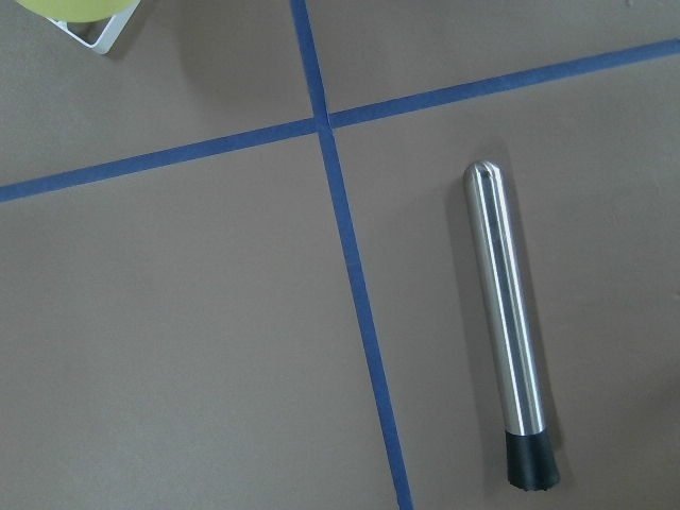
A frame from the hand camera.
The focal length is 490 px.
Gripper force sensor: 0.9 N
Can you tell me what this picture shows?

A shiny metal rod with a black end lies on a grey-brown surface crossed by blue lines, with part of a yellow-green object and a white piece at the top left corner.

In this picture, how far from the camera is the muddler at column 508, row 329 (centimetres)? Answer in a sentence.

I'd estimate 31.2 cm.

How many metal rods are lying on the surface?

Just one.

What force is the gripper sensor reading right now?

The gripper force sensor reads 0.9 N.

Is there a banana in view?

No, there is no banana in view.

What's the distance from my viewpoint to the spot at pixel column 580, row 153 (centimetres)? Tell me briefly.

Depth: 31.8 cm.

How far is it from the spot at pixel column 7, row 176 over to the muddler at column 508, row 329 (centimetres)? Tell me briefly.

Close to 33.9 cm.

